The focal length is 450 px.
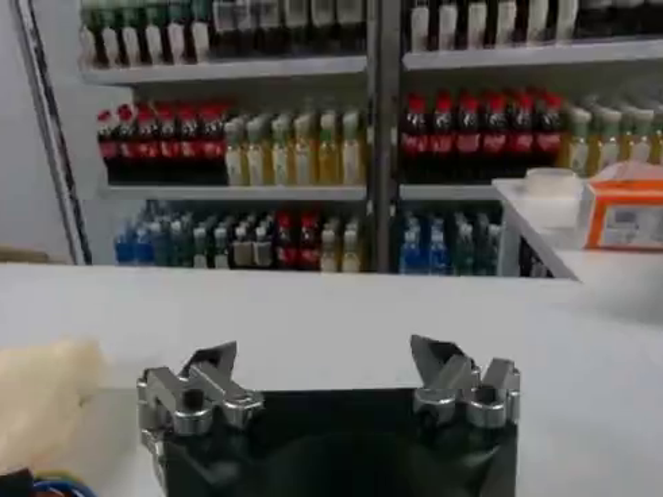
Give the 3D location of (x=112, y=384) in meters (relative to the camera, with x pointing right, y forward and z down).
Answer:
(-0.207, 0.411, 0.128)

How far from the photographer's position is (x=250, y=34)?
4.223 feet

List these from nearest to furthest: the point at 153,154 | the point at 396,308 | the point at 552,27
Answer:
the point at 396,308
the point at 552,27
the point at 153,154

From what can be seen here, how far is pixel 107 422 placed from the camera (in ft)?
1.193

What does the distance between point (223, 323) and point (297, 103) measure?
1.243 m

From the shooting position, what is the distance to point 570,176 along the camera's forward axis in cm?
97.4

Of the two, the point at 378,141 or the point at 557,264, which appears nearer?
the point at 557,264

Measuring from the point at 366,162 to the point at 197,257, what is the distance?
0.638 m

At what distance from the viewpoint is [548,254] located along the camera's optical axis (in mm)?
704

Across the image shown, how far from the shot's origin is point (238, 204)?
5.357 ft

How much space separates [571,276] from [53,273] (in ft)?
2.447

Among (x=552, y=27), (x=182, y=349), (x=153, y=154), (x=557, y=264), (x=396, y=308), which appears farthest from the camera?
(x=153, y=154)

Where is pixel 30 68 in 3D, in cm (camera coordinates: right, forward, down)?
(-137.0, 197.5, -81.8)

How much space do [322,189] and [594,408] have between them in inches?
40.95

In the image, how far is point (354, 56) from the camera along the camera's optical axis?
49.79 inches

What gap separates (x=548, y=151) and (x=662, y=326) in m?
0.879

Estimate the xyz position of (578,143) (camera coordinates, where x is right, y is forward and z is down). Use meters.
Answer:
(0.667, 1.233, -0.282)

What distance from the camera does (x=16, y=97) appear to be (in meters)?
2.047

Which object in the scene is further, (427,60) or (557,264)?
(427,60)

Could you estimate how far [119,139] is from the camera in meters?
1.406

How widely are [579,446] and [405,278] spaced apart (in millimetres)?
306

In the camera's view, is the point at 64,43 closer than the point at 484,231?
No

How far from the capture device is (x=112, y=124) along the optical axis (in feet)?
4.598
